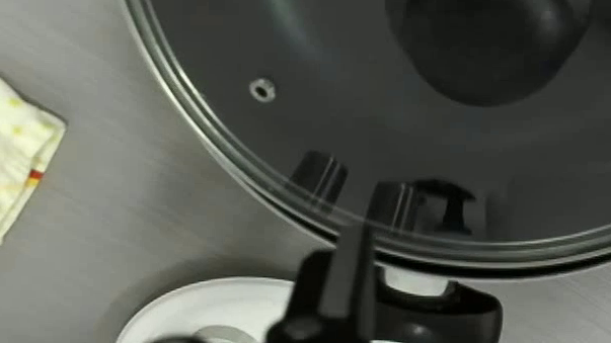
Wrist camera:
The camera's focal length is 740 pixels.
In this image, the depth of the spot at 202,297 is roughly 48.4 cm.
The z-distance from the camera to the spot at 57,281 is 52.7 cm.
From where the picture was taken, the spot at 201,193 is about 46.4 cm away.
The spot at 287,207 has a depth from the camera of 32.2 cm.
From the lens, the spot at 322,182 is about 34.1 cm away.
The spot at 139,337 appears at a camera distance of 51.0 cm.
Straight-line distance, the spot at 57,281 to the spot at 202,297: 10.7 cm.
